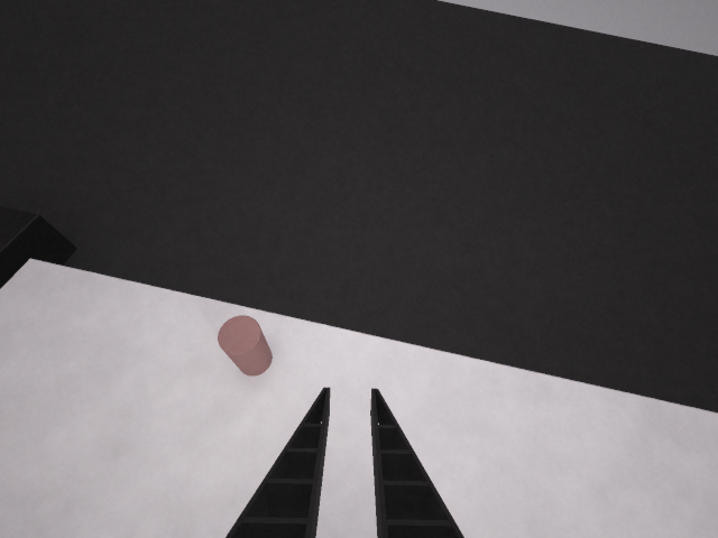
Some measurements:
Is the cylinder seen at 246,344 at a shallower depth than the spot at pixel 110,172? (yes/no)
Yes
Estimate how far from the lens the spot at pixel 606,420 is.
I'd say 35cm.
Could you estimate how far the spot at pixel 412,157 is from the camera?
Roughly 183cm from the viewpoint.
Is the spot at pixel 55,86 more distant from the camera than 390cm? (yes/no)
No
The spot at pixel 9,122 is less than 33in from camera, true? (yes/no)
No
